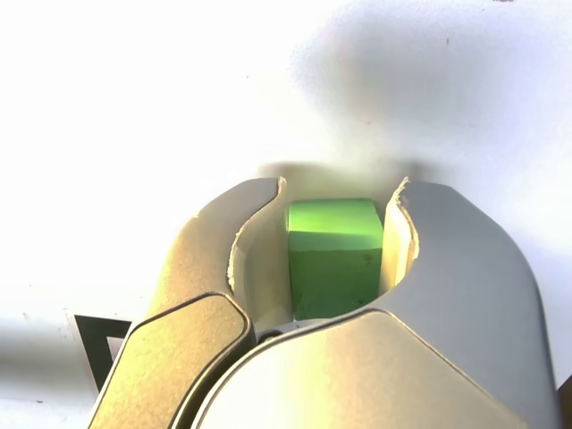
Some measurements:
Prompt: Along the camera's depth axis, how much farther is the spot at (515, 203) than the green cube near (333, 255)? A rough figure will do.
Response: Roughly 3cm

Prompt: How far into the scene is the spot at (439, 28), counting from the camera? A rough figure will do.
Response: Roughly 12cm

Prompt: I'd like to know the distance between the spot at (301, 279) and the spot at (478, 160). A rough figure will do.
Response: Roughly 9cm

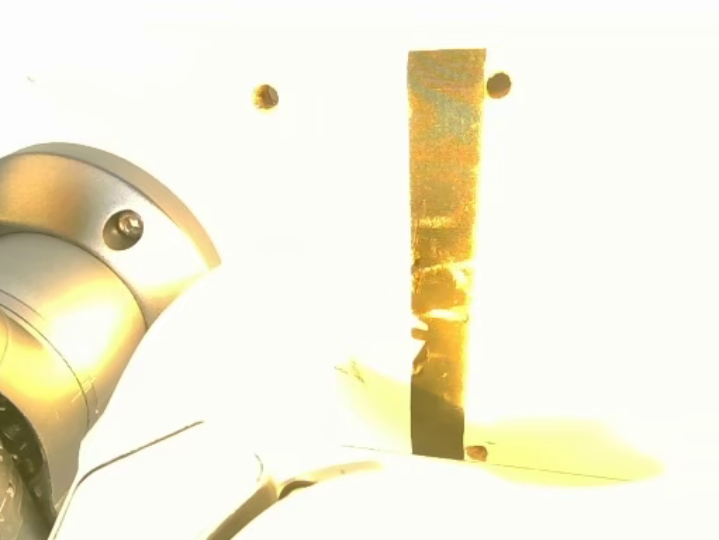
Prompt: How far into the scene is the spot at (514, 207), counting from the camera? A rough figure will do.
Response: Roughly 16cm

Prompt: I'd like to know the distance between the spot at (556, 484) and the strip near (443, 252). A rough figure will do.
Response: Roughly 11cm

